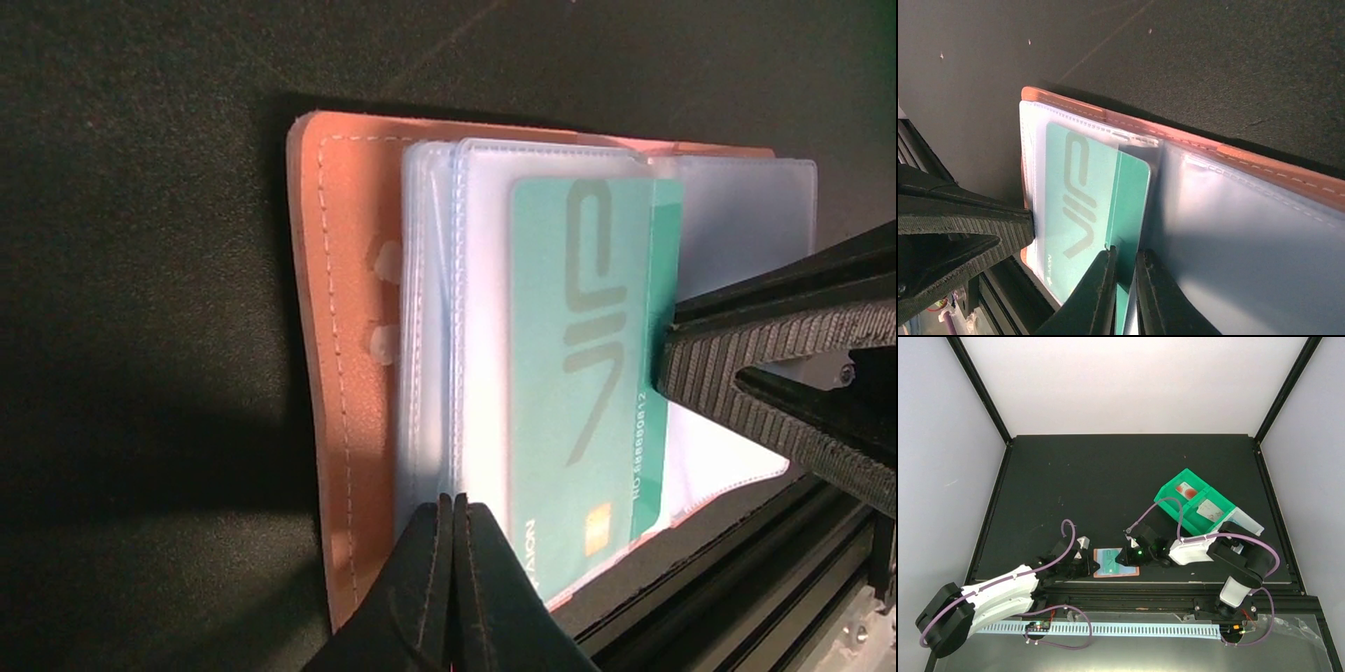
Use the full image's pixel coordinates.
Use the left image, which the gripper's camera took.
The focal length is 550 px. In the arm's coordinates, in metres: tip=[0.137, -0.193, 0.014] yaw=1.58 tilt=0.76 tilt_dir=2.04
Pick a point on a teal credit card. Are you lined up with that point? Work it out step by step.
Teal credit card: pixel (581, 364)
Where the gripper would land if it went straight down: (424, 513)
Error right in the picture ~ 0.028 m
Error up in the picture ~ 0.027 m
Picture right, in the arm's axes = (cos(yaw), sin(yaw)) = (cos(1.58), sin(1.58)) = (-0.009, 1.000)
Picture up, in the arm's axes = (-sin(yaw), cos(yaw)) = (-1.000, -0.009)
Move = error right * picture right + error up * picture up = 0.028 * (-0.009, 1.000) + 0.027 * (-1.000, -0.009) = (-0.027, 0.028) m
Target = tip + move = (0.137, -0.193) + (-0.027, 0.028) = (0.110, -0.165) m
Length of the move = sqrt((-0.027)**2 + 0.028**2) = 0.039 m
Lined up (within 0.02 m)? 0.039 >= 0.02, so no
